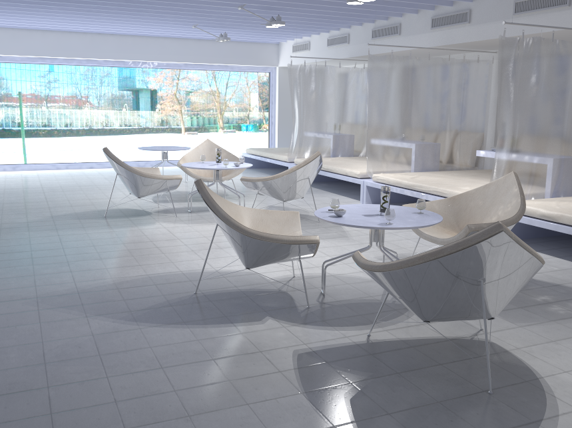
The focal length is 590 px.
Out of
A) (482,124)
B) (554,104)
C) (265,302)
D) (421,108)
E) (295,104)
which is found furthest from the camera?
(295,104)

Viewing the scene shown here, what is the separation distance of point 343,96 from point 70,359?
7.58m

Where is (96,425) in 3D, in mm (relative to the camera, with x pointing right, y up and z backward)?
(-733, -816, -2285)

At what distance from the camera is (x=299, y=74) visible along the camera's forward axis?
362 inches

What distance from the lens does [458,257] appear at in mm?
2558

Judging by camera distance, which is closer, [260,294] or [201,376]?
[201,376]

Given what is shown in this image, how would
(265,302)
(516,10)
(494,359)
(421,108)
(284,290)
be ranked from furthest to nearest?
(421,108) → (516,10) → (284,290) → (265,302) → (494,359)

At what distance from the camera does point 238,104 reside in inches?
539

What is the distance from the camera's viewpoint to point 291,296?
3.85 metres

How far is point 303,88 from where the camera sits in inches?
367

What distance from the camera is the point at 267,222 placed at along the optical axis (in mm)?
4204

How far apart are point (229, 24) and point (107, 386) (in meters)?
7.70

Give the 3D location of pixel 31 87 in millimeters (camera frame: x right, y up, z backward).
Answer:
(-5123, 2555, -11802)

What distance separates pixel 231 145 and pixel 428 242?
352 inches

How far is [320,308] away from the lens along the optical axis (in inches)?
143

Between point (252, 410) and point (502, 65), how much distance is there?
4.13 metres

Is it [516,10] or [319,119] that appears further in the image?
[319,119]

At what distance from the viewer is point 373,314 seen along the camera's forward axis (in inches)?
140

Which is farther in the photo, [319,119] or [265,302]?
[319,119]

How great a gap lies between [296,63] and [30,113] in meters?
5.47

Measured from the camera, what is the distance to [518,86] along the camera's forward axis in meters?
5.39

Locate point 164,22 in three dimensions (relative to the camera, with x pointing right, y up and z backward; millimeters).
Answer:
(-1908, 3023, -9230)

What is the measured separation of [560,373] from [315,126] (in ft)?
23.2
